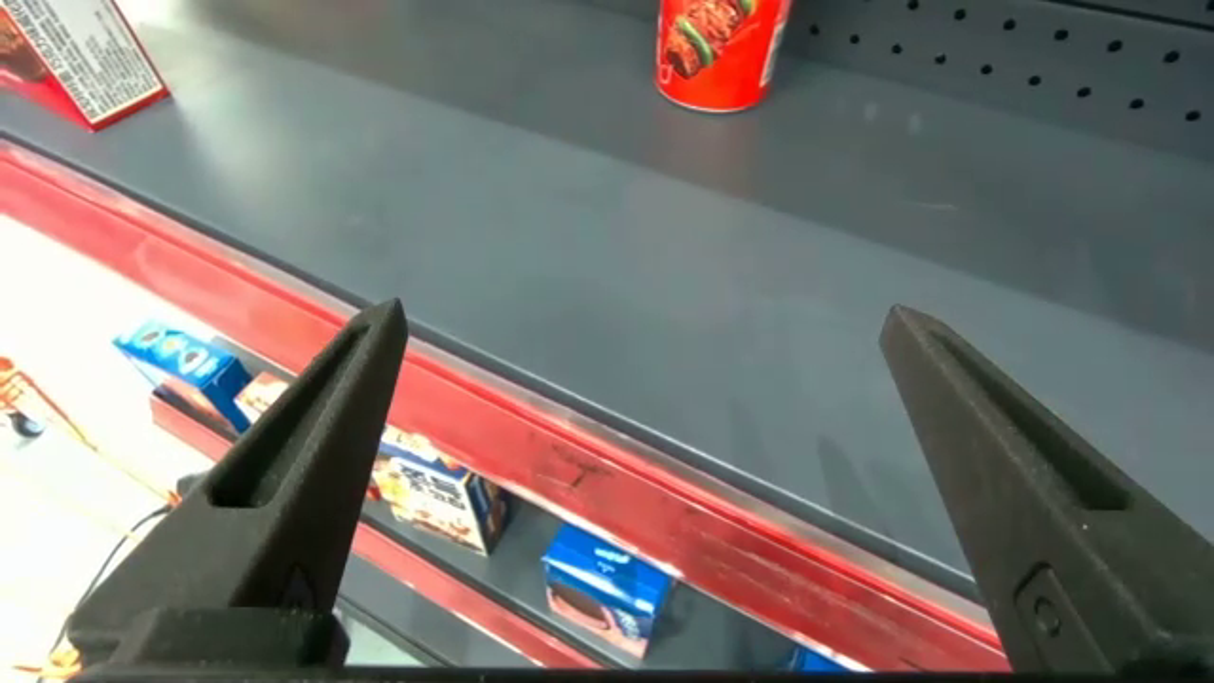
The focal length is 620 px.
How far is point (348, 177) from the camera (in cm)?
31.8
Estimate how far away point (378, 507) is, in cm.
61.0
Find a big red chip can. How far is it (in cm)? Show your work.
Position in the image: (717, 35)
Opposite edges: (657, 55), (774, 55)
Size in pixels = 774 − 657 = 117 px
Real size ≈ 6.7 cm
Depth = focal length × real size / size in pixels = 620 × 6.7 / 117 = 35.5 cm
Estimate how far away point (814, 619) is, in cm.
22.0
